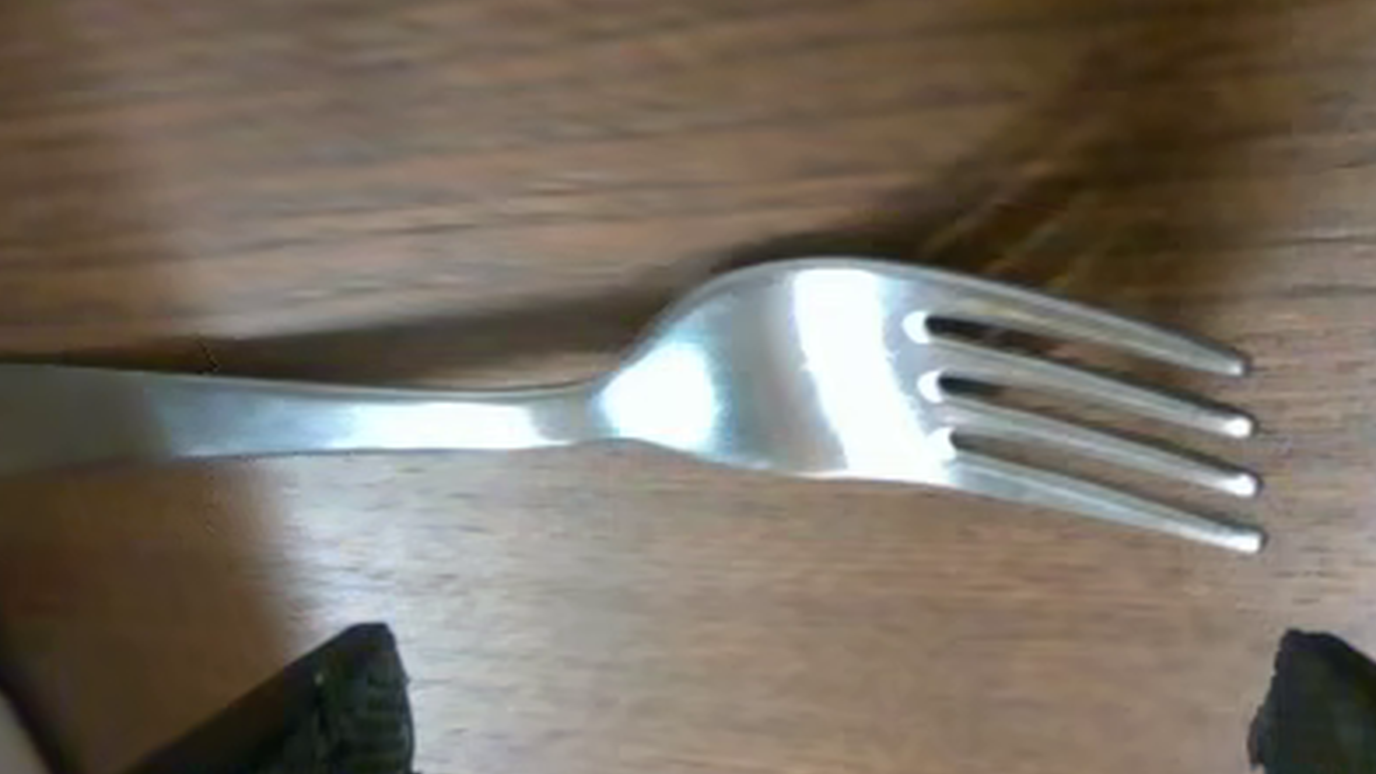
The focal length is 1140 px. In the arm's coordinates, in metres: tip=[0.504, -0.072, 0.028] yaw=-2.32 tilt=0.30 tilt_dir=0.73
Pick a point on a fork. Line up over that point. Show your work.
Fork: at (831, 365)
Going straight down, the gripper lands at: (923, 473)
Gap right in the picture ≈ -0.010 m
Gap up in the picture ≈ 0.012 m
Picture right, in the arm's axes = (cos(yaw), sin(yaw)) = (cos(-2.32), sin(-2.32)) = (-0.681, -0.732)
Picture up, in the arm's axes = (-sin(yaw), cos(yaw)) = (0.732, -0.681)
Move = gap right * picture right + gap up * picture up = -0.010 * (-0.681, -0.732) + 0.012 * (0.732, -0.681) = (0.016, -0.001) m
Goal = tip + move = (0.504, -0.072) + (0.016, -0.001) = (0.520, -0.073) m
Distance to move = sqrt(0.016^2 + (-0.001)^2) = 0.016 m
Lined up to begin with (within 0.02 m)? 0.016 < 0.02, so yes
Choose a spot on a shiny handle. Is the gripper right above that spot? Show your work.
Shiny handle: at (40, 415)
Going straight down, the gripper lands at: (923, 473)
Gap right in the picture ≈ -0.137 m
Gap up in the picture ≈ -0.018 m (measured parallel to the ground, though from here the point appears above the landing spot)
Picture right, in the arm's axes = (cos(yaw), sin(yaw)) = (cos(-2.32), sin(-2.32)) = (-0.681, -0.732)
Picture up, in the arm's axes = (-sin(yaw), cos(yaw)) = (0.732, -0.681)
Move = gap right * picture right + gap up * picture up = -0.137 * (-0.681, -0.732) + (-0.018) * (0.732, -0.681) = (0.080, 0.113) m
Goal = tip + move = (0.504, -0.072) + (0.080, 0.113) = (0.584, 0.041) m
Distance to move = sqrt(0.080^2 + 0.113^2) = 0.138 m
Lined up (within 0.02 m)? 0.138 >= 0.02, so no
